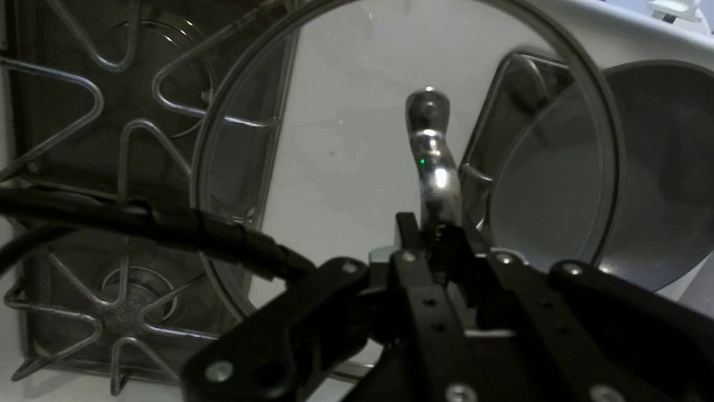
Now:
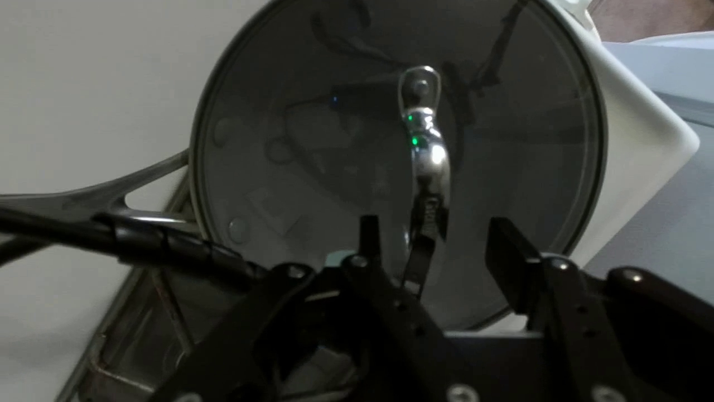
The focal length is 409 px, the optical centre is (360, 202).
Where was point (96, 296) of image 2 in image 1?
hidden
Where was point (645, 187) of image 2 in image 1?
out of view
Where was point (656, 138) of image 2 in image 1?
out of view
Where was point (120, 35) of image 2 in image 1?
[388, 155]
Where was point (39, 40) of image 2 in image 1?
[341, 174]
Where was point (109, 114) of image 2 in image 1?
[386, 204]
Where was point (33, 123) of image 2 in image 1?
[342, 224]
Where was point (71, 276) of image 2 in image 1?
hidden
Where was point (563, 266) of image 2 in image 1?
on the gripper
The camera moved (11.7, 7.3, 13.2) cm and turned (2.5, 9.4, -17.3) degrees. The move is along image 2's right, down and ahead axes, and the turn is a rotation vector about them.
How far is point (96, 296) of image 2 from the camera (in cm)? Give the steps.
Match in image 1: hidden, so can't triangulate
Depth ≈ 31.3 cm
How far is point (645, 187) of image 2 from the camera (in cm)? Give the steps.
Match in image 1: out of view, so can't triangulate
Depth ≈ 30.9 cm
